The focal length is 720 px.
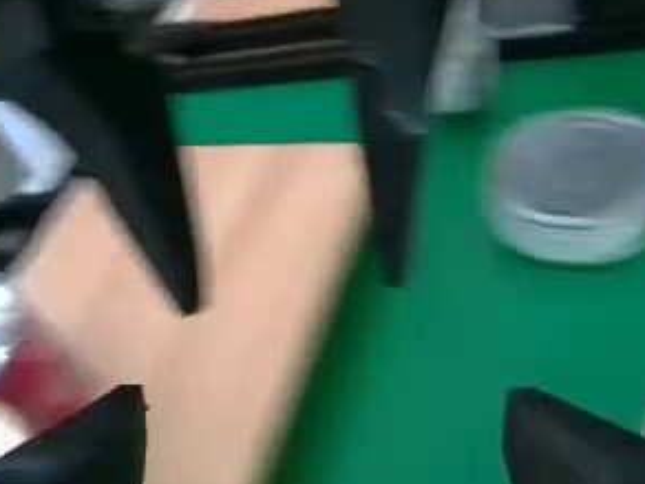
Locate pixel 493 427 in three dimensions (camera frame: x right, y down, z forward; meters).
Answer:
(0.074, 0.082, 0.316)

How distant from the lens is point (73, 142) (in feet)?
0.572

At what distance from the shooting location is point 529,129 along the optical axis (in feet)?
1.300

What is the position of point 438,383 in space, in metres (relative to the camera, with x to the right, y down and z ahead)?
(0.054, 0.067, 0.339)

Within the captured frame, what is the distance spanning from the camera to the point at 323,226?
369 millimetres

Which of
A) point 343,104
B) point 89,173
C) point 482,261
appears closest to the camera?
point 89,173

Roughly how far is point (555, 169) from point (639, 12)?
0.524 ft

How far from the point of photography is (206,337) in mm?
338

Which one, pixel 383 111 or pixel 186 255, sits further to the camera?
pixel 186 255

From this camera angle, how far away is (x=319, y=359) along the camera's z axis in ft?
1.206

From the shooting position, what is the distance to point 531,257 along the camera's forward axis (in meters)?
0.377

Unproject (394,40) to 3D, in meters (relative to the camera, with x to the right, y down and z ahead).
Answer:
(0.014, -0.040, 0.151)

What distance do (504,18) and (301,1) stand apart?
0.645 feet

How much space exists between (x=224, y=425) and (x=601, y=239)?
0.195 meters

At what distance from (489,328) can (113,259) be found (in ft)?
0.676

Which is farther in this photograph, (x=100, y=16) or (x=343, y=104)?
(x=343, y=104)

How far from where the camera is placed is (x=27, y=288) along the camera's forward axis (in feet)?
1.312

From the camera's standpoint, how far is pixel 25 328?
0.289 m

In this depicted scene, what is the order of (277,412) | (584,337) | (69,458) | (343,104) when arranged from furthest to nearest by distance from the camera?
1. (343,104)
2. (584,337)
3. (277,412)
4. (69,458)

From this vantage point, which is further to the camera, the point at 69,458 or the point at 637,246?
the point at 637,246

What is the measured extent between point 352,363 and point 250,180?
12.3 centimetres

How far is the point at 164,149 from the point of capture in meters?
0.189

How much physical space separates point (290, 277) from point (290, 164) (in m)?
0.087
